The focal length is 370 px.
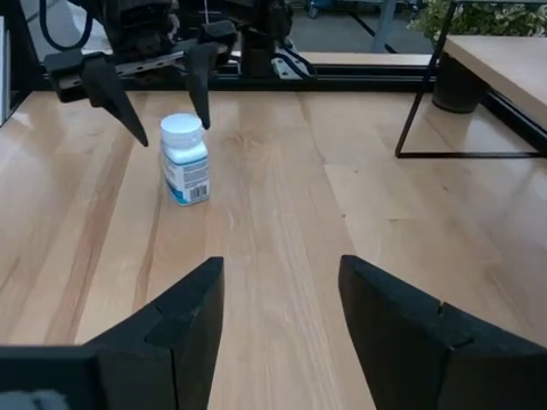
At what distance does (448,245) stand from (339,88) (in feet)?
1.130

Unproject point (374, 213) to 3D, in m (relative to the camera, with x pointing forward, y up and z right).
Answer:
(0.396, -0.009, 0.105)

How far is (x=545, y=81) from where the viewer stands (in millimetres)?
306

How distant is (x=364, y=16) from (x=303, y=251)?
13.063ft

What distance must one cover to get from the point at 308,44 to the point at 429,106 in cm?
278.9

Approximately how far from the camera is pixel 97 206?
36.8 cm

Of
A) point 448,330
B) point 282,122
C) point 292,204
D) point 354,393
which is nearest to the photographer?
point 448,330

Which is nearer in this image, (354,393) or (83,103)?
(354,393)

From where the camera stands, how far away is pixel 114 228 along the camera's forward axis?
0.346 m

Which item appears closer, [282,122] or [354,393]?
[354,393]

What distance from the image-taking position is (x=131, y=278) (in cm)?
30.5

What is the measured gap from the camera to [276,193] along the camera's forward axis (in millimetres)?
408

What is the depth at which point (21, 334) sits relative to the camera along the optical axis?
25.8 centimetres

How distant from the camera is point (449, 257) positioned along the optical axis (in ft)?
1.170

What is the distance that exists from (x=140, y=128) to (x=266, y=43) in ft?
1.045

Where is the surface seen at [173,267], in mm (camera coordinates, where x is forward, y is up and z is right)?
(319, -55, -88)

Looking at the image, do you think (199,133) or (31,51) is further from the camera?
(31,51)

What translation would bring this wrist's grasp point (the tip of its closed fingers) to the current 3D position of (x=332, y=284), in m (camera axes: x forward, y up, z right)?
(0.212, -0.049, 0.047)

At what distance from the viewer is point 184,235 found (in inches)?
13.71

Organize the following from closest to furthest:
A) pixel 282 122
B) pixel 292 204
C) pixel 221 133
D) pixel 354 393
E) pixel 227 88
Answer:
1. pixel 354 393
2. pixel 292 204
3. pixel 221 133
4. pixel 282 122
5. pixel 227 88

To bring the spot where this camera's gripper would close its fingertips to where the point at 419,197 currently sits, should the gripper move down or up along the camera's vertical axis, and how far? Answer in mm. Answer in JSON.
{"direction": "up", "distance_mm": 27}

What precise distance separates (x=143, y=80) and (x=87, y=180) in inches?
9.09

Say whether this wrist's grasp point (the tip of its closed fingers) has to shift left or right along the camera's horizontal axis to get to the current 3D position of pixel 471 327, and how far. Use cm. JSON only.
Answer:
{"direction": "right", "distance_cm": 3.2}

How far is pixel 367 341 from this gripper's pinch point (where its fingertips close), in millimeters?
32

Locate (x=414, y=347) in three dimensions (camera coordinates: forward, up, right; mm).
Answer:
(69, -26, 26)

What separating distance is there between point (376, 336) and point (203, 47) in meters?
0.344

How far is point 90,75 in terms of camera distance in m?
0.316
